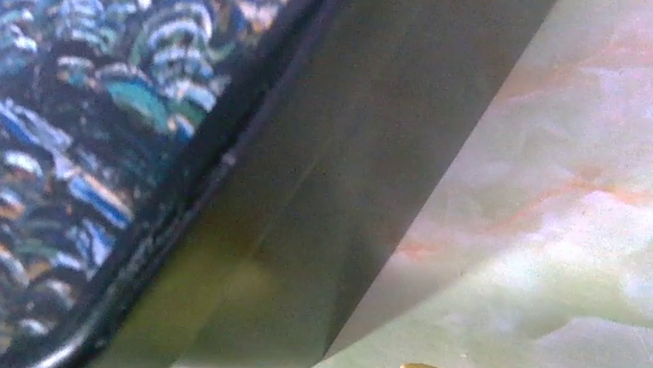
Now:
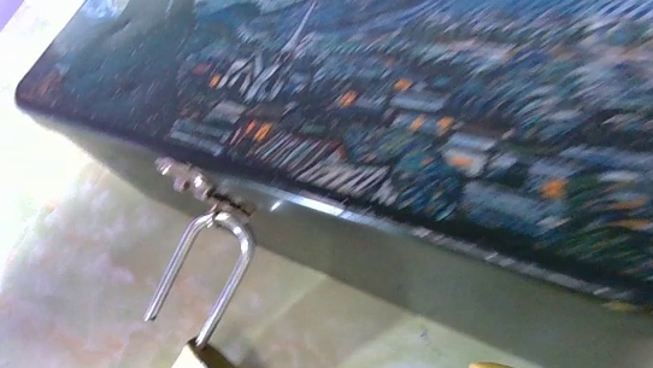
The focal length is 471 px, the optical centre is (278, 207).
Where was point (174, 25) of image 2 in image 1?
out of view
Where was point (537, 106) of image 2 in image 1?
moved
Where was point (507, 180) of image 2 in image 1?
moved
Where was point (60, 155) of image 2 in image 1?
out of view
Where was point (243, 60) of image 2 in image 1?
out of view
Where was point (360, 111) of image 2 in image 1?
out of view
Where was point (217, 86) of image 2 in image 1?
out of view
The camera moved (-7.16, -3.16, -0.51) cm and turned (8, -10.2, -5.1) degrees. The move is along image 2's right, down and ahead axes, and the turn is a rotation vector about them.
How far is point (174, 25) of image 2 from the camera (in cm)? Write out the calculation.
Same point in image 1: out of view, so can't triangulate
Estimated depth: about 17.0 cm
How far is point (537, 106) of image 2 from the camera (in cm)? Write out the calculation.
Same point in image 1: it moved, so can't triangulate
Estimated depth: about 9.0 cm
